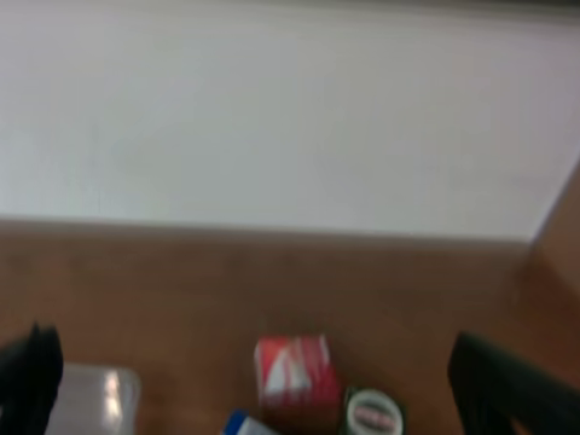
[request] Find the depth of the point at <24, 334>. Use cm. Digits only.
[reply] 45.4
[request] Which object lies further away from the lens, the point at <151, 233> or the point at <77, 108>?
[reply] point at <151, 233>
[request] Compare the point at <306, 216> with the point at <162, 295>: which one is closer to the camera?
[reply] point at <162, 295>
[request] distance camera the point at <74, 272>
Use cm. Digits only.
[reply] 54.7
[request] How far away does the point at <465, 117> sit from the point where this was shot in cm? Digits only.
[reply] 60.6
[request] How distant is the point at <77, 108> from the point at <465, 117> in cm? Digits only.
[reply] 56.9
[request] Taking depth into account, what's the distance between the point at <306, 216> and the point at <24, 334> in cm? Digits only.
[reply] 44.1
